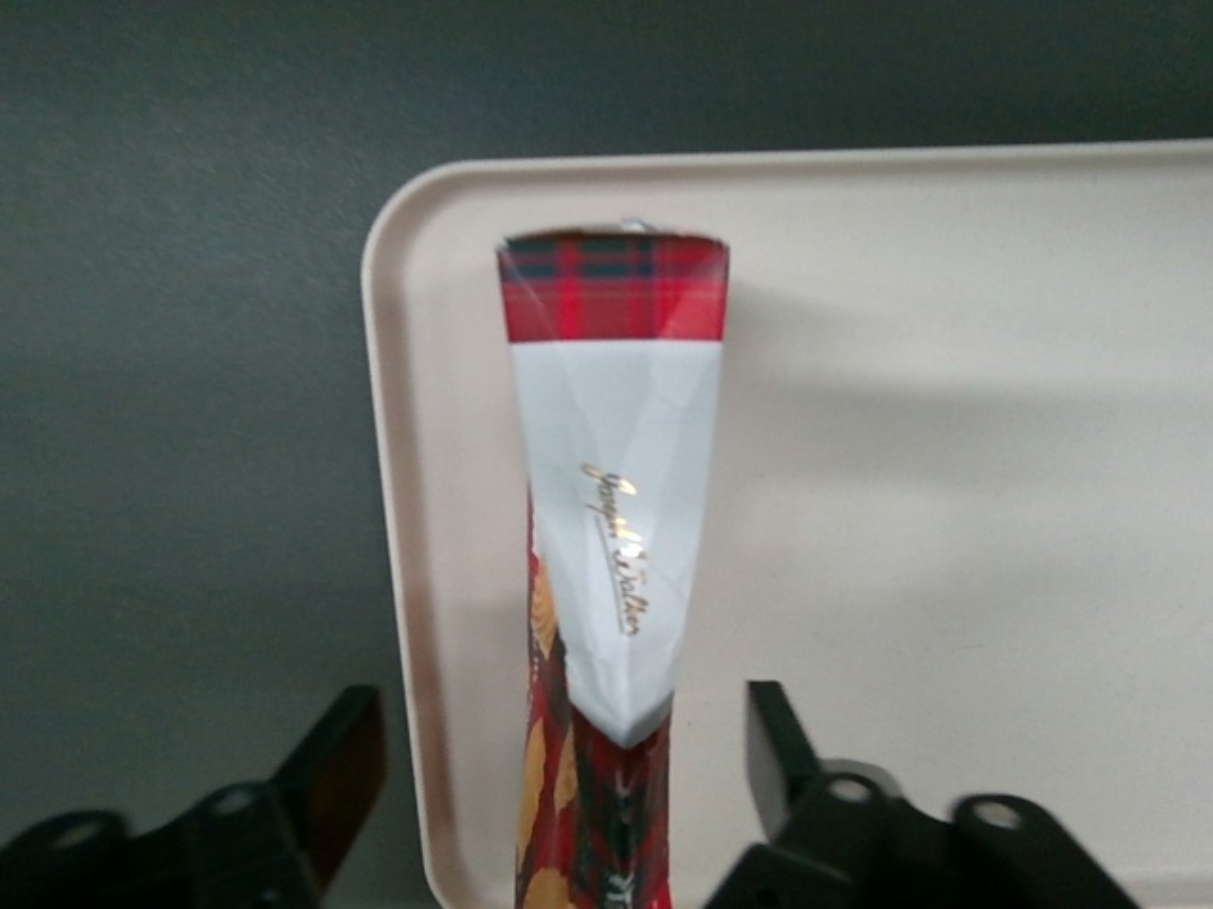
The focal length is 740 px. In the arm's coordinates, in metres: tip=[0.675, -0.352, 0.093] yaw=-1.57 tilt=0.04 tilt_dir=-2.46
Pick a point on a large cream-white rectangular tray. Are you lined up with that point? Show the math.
Large cream-white rectangular tray: at (948, 472)
Going straight down, the gripper lands at: (557, 699)
Error right in the image ≈ 0.126 m
Error up in the image ≈ 0.032 m
Image right, in the arm's axes = (cos(yaw), sin(yaw)) = (cos(-1.57), sin(-1.57)) = (0.001, -1.000)
Image up, in the arm's axes = (-sin(yaw), cos(yaw)) = (1.000, 0.001)
Move = error right × image right + error up × image up = 0.126 × (0.001, -1.000) + 0.032 × (1.000, 0.001) = (0.032, -0.126) m
New position = tip + move = (0.675, -0.352) + (0.032, -0.126) = (0.707, -0.478) m
Distance to move = √(0.032² + (-0.126)²) = 0.130 m
Lined up (within 0.02 m)? 0.130 ≥ 0.02, so no
